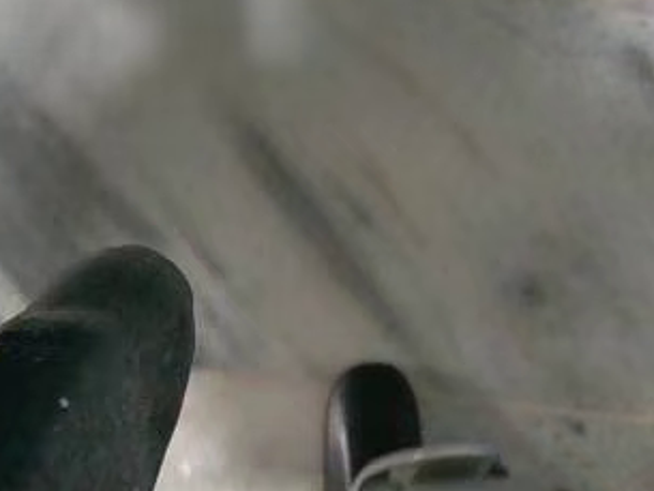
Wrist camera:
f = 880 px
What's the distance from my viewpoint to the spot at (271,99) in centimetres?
64.7 centimeters
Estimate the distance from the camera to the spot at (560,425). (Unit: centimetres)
62.8 centimeters
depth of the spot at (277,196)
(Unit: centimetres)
64.2 centimeters
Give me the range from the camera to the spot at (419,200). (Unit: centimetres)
64.2 centimeters
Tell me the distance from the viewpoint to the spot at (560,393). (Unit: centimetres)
63.0 centimeters
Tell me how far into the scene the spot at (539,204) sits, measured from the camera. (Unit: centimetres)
64.4 centimeters
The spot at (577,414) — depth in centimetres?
62.8 centimeters
